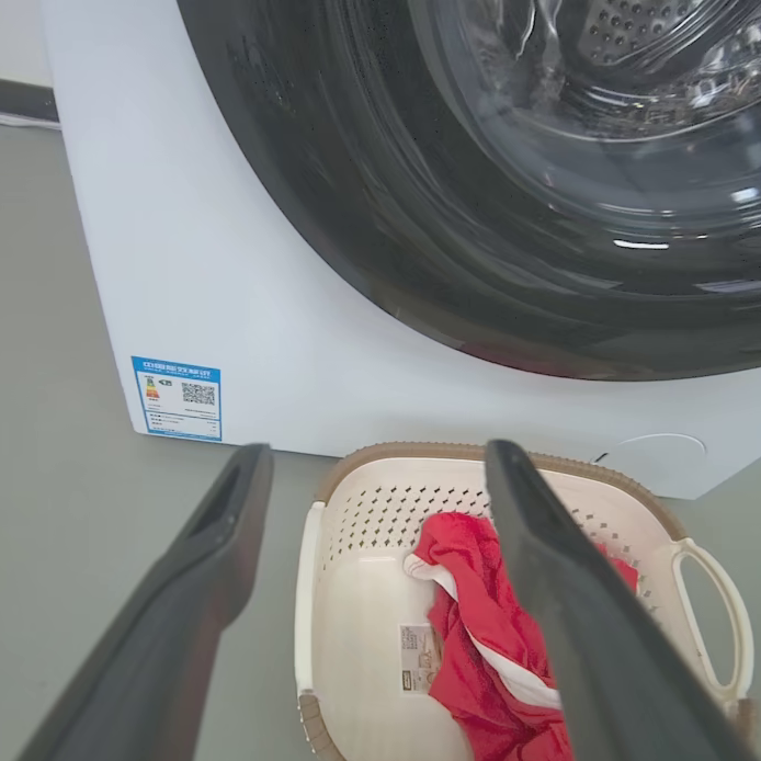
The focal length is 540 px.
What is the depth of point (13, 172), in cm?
75.2
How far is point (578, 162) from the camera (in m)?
0.320
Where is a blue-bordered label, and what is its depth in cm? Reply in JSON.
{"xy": [181, 387], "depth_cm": 47.2}
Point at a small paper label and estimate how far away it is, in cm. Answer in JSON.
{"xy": [419, 645], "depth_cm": 47.1}
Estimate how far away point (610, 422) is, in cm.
49.3
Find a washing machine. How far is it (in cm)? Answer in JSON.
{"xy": [576, 226], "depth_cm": 32.9}
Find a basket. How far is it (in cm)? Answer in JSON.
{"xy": [385, 736], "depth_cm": 42.5}
